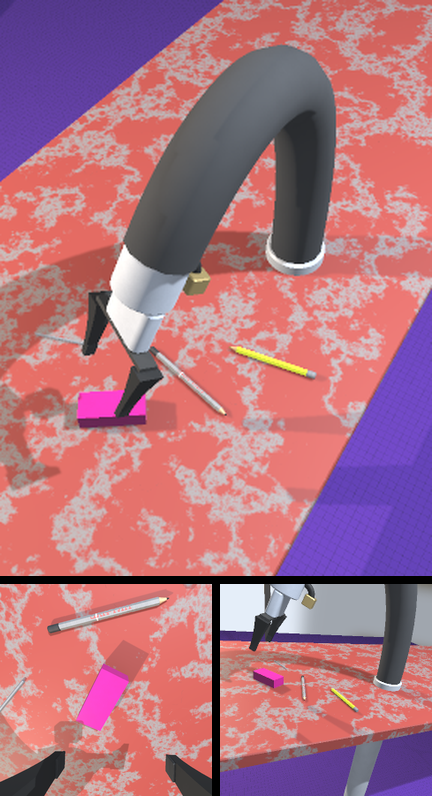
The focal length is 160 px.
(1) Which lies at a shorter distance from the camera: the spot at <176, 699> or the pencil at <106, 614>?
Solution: the pencil at <106, 614>
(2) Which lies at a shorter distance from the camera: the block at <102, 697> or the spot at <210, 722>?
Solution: the block at <102, 697>
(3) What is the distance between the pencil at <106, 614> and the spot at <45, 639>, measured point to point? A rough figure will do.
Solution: 8 cm
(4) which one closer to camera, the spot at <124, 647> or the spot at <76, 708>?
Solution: the spot at <124, 647>
